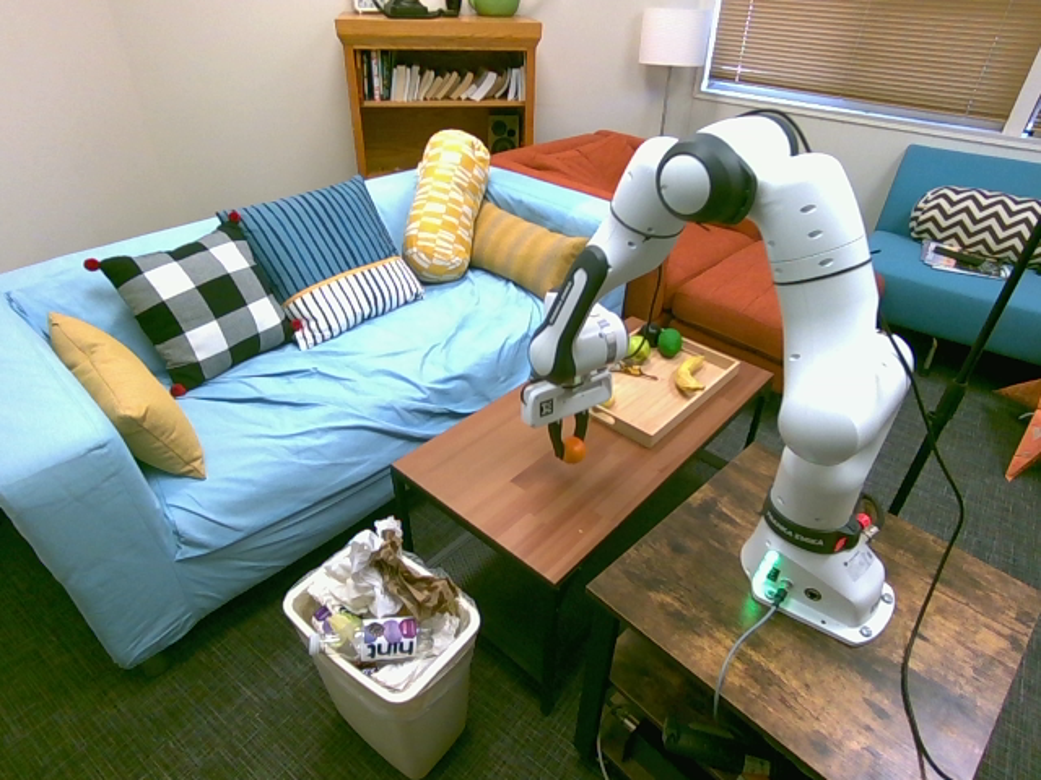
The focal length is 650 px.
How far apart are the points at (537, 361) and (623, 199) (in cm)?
29.5
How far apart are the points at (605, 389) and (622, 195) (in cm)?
45.0
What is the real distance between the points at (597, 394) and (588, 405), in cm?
3.0
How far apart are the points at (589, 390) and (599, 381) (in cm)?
2.9
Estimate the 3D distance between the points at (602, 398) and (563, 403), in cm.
9.6
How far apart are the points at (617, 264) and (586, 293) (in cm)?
6.3
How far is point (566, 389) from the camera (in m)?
1.217
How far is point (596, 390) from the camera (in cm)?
126.8
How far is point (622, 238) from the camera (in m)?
0.928
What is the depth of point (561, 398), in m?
1.228
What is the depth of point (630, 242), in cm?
92.5
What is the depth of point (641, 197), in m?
0.890
